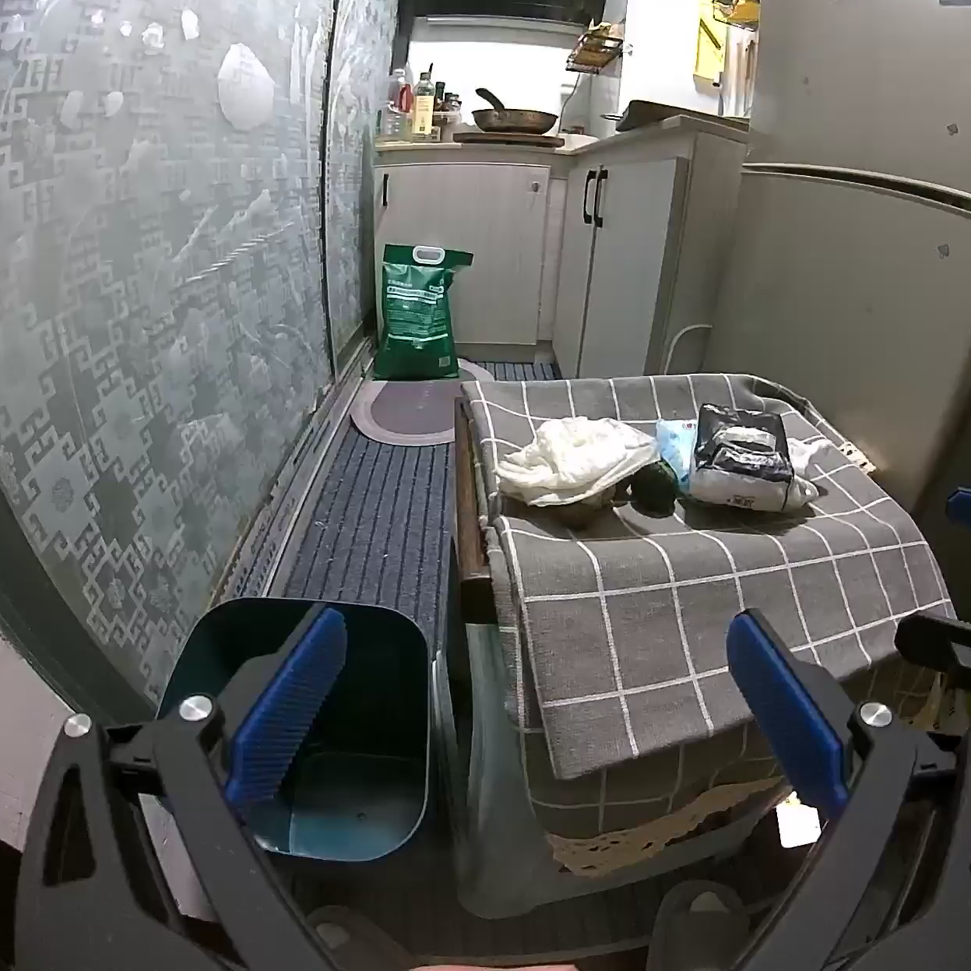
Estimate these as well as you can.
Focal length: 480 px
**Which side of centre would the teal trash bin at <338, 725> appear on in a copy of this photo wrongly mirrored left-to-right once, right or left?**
right

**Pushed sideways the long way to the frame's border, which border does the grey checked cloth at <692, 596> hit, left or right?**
left

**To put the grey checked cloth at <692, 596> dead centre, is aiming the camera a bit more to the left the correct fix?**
no

